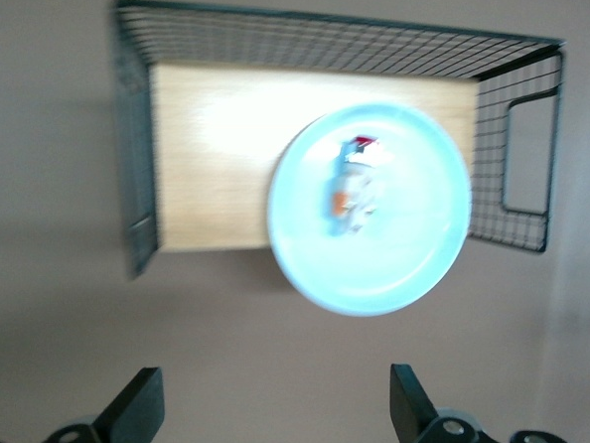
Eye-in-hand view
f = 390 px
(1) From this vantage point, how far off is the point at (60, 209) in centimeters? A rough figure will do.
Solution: about 45 centimetres
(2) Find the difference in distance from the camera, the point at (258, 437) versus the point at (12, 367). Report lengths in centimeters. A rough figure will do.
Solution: about 8 centimetres
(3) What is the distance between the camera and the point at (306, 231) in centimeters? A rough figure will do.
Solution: about 33 centimetres
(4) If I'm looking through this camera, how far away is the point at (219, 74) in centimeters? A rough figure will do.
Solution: about 31 centimetres
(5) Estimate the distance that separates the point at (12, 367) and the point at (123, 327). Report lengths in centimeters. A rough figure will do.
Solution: about 13 centimetres
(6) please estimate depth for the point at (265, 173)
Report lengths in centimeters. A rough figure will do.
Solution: about 33 centimetres
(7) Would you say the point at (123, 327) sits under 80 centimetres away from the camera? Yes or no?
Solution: yes
